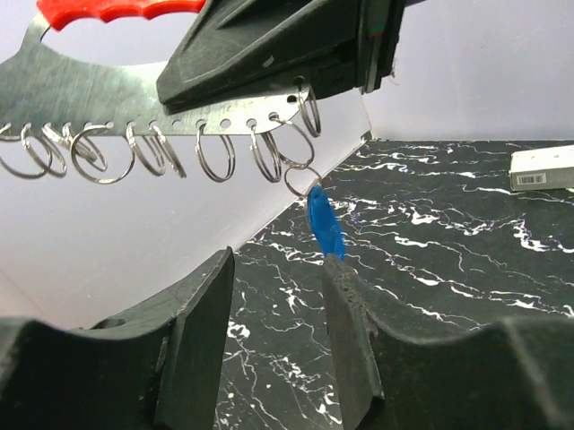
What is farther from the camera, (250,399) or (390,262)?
(390,262)

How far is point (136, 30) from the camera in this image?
553 millimetres

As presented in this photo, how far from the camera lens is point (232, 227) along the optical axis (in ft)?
2.330

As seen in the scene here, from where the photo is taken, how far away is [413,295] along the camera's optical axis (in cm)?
42.1

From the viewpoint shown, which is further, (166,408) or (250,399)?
(250,399)

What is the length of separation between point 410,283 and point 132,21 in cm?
56.7

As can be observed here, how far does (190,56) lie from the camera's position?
13.3 centimetres

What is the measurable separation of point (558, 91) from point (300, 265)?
19.47 inches

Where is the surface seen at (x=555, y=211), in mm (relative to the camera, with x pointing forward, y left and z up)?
(434, -344, 7)

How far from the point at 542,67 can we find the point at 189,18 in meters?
0.581

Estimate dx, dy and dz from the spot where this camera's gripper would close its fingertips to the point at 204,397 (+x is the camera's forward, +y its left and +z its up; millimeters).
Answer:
(-49, 20, -33)

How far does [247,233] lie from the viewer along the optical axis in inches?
28.21

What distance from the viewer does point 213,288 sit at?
110 mm

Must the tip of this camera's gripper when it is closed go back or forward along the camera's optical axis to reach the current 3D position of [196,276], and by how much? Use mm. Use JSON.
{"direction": "back", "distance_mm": 36}

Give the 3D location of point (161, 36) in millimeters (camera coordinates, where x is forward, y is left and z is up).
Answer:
(576, 196, 300)

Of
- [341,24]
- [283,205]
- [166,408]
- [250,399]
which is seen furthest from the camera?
[283,205]

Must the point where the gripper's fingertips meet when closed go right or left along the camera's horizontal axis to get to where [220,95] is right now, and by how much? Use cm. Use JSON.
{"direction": "left", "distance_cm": 2.2}

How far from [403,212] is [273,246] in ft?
0.765

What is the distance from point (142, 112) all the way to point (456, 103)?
703 millimetres

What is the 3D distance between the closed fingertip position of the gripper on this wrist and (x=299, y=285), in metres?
0.386

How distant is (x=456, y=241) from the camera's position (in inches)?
18.28

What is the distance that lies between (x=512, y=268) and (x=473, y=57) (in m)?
0.412

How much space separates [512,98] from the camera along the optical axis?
0.605 metres

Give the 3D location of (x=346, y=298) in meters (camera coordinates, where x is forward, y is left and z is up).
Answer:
(0.096, -0.018, -0.022)

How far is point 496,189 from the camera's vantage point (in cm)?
51.4

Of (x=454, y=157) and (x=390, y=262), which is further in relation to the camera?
(x=454, y=157)

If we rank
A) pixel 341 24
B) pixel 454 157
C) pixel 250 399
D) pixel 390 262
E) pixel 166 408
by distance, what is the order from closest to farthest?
pixel 166 408
pixel 341 24
pixel 250 399
pixel 390 262
pixel 454 157
